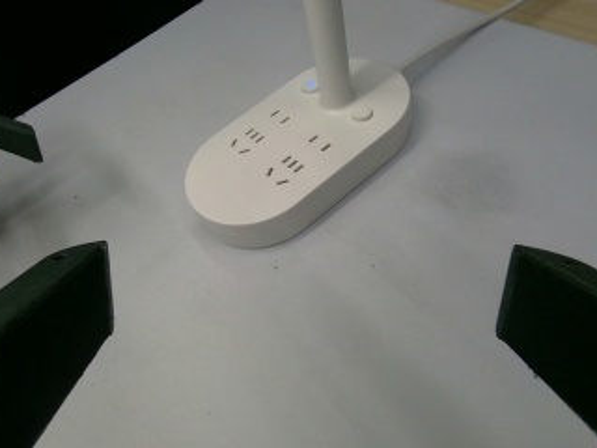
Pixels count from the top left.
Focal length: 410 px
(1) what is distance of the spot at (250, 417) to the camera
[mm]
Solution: About 215 mm
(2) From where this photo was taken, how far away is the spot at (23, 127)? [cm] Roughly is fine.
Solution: About 25 cm
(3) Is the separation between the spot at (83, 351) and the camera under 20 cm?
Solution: Yes
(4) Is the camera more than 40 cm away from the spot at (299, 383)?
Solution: No
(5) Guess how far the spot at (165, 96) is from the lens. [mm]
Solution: About 402 mm
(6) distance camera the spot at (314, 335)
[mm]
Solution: About 234 mm
